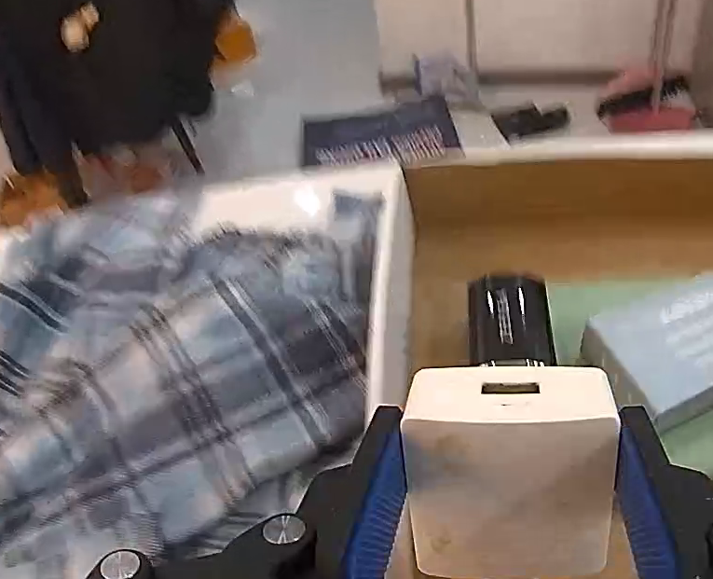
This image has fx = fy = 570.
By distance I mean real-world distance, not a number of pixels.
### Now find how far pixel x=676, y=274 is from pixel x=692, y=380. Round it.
Looks like 7 centimeters.

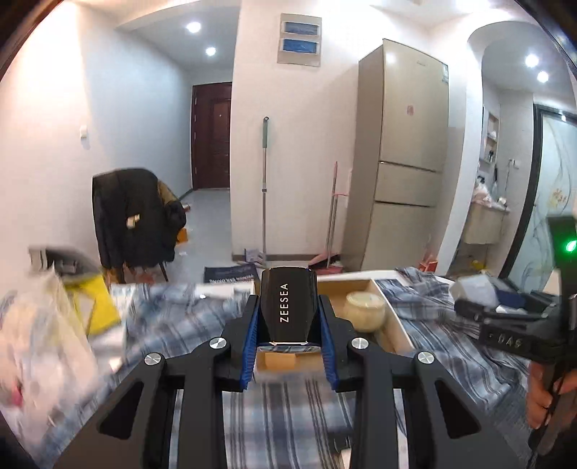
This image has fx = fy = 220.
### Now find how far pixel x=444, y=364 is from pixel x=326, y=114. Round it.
Looks like 166 centimeters.

